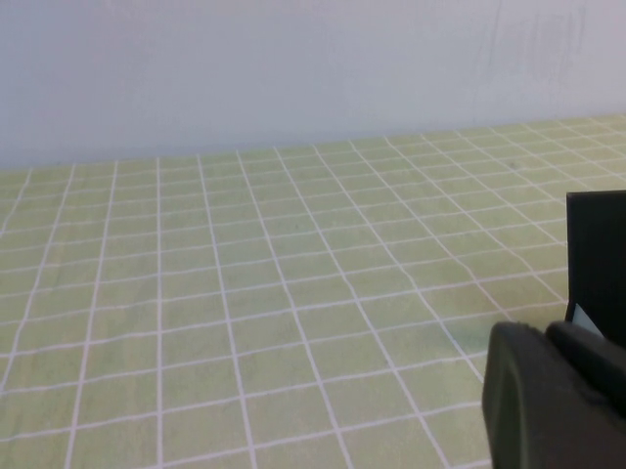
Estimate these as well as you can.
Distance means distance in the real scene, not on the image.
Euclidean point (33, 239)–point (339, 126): 0.45 meters
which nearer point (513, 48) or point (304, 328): Point (304, 328)
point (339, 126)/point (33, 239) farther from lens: Point (339, 126)
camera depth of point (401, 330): 0.46 meters
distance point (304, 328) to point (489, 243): 0.23 meters
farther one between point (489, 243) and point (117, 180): Point (117, 180)
